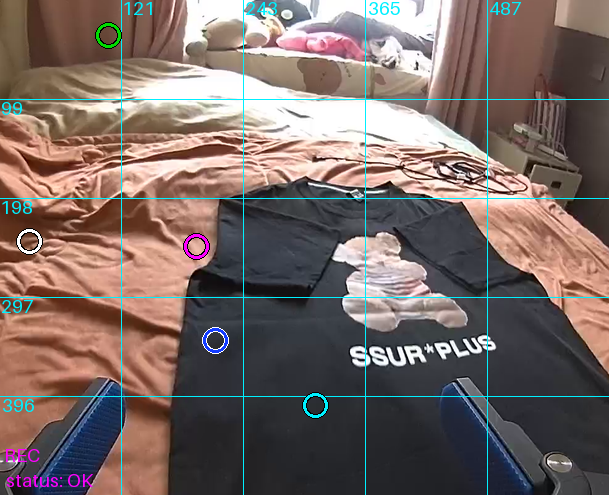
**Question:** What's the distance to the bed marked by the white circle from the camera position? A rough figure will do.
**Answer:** 512 millimeters

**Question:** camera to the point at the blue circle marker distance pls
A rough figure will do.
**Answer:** 401 millimeters

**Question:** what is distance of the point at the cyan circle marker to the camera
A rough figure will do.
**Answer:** 343 millimeters

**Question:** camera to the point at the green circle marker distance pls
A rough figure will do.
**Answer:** 1217 millimeters

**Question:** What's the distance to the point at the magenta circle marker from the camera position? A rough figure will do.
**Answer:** 572 millimeters

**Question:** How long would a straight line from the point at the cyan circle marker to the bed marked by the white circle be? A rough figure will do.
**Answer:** 523 millimeters

